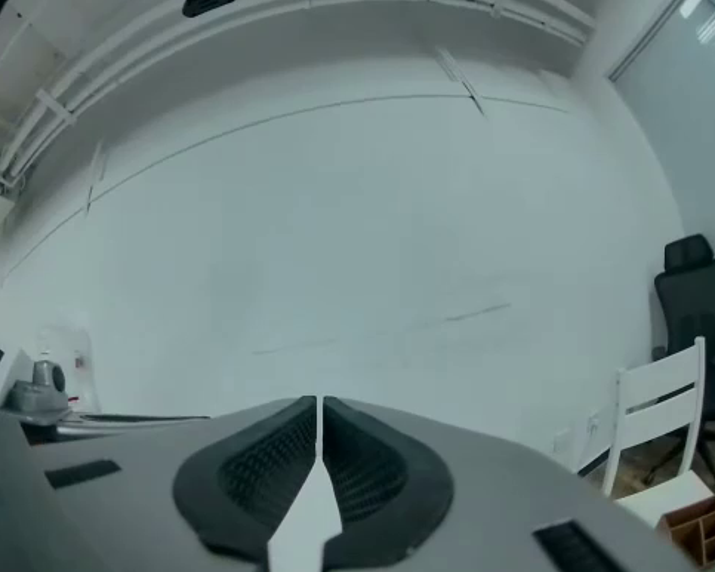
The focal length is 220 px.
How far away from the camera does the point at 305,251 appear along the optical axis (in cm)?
81.3

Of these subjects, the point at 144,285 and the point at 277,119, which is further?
the point at 277,119

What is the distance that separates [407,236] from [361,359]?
480mm

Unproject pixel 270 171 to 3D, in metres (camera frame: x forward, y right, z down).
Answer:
(0.850, -0.363, -0.500)

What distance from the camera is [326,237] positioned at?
32.42 inches

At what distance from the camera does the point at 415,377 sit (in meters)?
0.768

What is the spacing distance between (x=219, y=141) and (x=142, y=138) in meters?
0.698

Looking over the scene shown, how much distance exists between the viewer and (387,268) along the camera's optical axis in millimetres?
818

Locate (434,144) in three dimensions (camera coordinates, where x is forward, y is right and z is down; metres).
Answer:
(0.898, 0.360, -0.623)

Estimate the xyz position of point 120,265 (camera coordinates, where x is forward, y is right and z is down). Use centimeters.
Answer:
(76.3, -120.2, -10.5)

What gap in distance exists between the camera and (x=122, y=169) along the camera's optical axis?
82.9 centimetres

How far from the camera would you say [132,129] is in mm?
874

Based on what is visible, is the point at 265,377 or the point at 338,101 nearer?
the point at 265,377

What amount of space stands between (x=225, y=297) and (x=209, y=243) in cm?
24.8

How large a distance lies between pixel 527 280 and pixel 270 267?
3.385 feet

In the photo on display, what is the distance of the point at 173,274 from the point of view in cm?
77.4

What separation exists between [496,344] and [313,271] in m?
0.747

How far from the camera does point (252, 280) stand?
78.9cm

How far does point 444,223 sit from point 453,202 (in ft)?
0.346

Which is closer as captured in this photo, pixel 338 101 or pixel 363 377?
pixel 363 377

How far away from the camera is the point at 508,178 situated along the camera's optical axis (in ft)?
2.928
